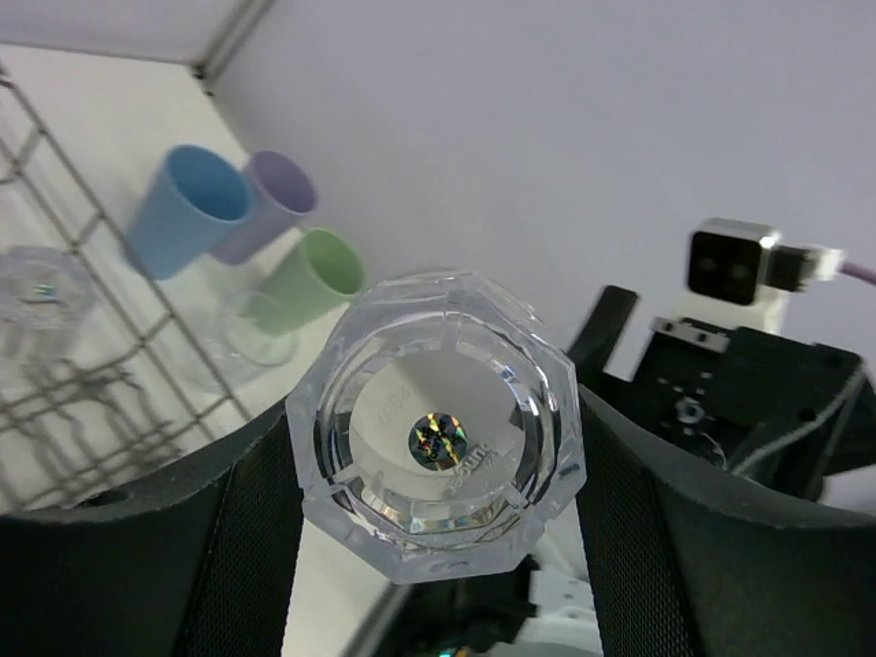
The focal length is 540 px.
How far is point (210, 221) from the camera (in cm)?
47.8
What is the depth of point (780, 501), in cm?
7.1
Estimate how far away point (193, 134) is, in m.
0.69
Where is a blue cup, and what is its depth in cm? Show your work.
Pixel: (193, 185)
Edge pixels: (161, 278), (221, 158)
Apparent size = √((221 − 161)² + (278 − 158)²) = 134 px
Real size ≈ 13.8 cm
Depth = focal length × real size ÷ apparent size = 540 × 13.8 ÷ 134 = 55.6 cm
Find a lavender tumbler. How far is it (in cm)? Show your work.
Pixel: (284, 188)
Edge pixels: (252, 255), (291, 160)
Apparent size = √((291 − 252)² + (255 − 160)²) = 103 px
Real size ≈ 11.8 cm
Depth = focal length × real size ÷ apparent size = 540 × 11.8 ÷ 103 = 61.9 cm
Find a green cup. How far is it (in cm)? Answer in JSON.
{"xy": [308, 297], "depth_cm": 56.7}
